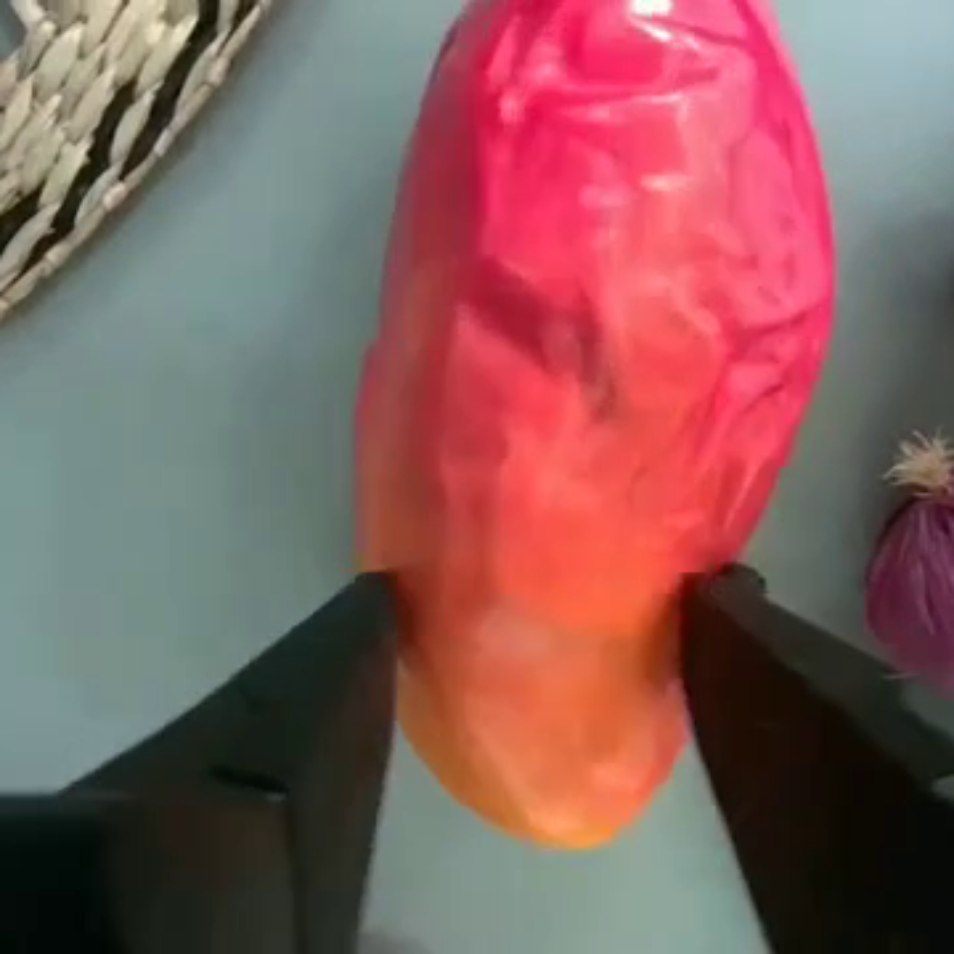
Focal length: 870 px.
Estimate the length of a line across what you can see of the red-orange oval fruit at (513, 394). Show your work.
Actual size: about 5.3 cm
Edges: (364, 365), (791, 449)
Size in the image = sqrt((791 - 364)^2 + (449 - 365)^2) = 435 px
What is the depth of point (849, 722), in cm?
6.7
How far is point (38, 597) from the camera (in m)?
0.145
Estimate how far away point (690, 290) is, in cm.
9.1
